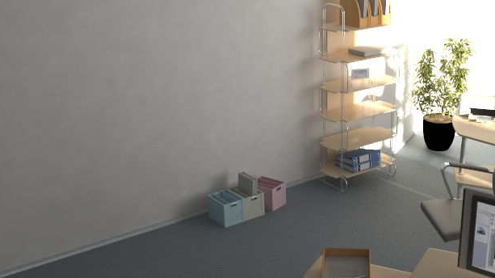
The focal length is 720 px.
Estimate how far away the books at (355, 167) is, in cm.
635.6
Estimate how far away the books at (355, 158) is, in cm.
634.2
